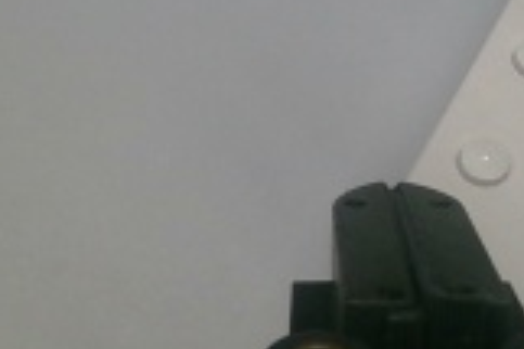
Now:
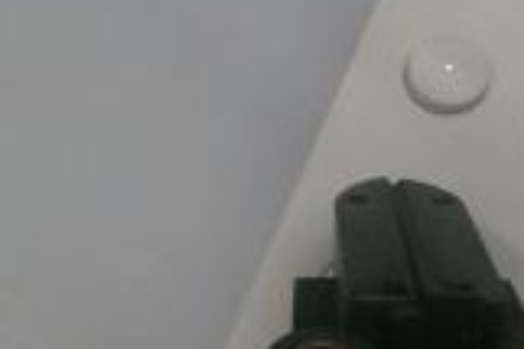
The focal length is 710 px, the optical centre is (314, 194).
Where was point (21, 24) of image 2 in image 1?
[266, 26]
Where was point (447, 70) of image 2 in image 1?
out of view
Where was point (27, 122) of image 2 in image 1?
[269, 81]
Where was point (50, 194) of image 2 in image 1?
[282, 121]
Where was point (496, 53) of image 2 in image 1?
out of view
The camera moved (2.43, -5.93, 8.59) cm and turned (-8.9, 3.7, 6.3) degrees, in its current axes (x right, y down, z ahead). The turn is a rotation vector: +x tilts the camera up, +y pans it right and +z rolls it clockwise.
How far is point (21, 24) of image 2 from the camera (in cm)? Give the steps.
Same point in image 1: (266, 26)
Lens distortion: small
Corrected for the turn = (266, 26) rotated by (8.9, -3.7, -6.3) degrees = (190, -88)
Shift in x = 190 - 21 = 169 px
Pixels from centre = 190 - 314 = -124 px
Depth = (focal length * move right - pixels from centre * move ahead) / shift = (710 * 2.43 - (-124) * 8.59) / 169 = (1725.3 - (-1065.16)) / 169 = 2790.46 / 169 = 16.5 cm
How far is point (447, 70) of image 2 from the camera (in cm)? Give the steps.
Same point in image 1: out of view, so can't triangulate
Estimated depth: about 12.1 cm
